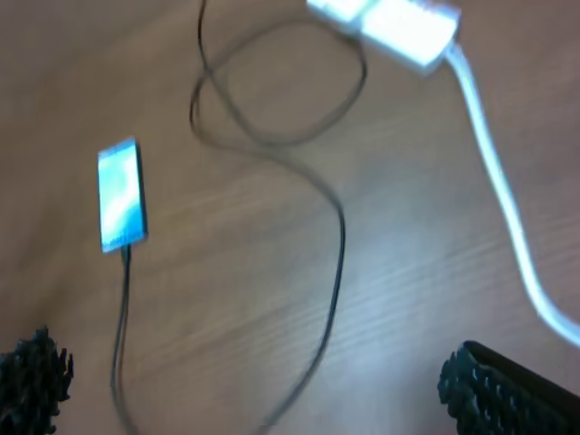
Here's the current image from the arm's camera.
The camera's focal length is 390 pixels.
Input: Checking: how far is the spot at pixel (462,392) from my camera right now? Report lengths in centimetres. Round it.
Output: 9 centimetres or so.
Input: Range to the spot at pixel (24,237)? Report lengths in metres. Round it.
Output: Estimated at 0.60 metres.
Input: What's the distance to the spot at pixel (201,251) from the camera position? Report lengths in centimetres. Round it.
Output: That's 49 centimetres.
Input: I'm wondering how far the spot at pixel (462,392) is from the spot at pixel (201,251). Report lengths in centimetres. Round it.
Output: About 43 centimetres apart.
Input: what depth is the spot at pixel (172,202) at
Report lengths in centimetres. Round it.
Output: Roughly 53 centimetres.
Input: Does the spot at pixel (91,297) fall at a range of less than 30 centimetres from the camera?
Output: no
